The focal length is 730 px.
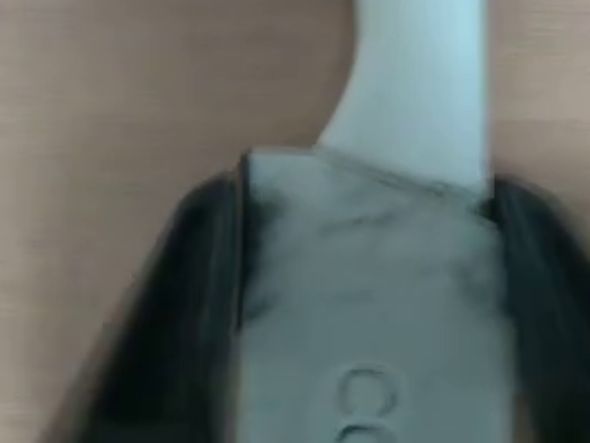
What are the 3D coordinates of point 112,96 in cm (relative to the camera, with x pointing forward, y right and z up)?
(13.5, -3.4, 2.3)

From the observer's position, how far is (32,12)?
13.8cm

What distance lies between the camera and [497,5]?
0.13m

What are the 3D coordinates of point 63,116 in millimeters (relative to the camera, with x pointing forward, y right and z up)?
(135, -43, 19)

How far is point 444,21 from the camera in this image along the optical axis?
11.8 centimetres

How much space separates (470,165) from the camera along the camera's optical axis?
0.12 metres

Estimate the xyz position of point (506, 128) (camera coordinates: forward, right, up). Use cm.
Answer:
(12.6, 3.7, 1.6)

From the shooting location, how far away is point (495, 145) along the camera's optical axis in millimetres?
126

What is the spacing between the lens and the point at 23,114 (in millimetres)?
136

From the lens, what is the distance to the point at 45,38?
0.451 ft

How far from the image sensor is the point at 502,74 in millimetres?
128

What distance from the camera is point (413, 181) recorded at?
0.385 ft
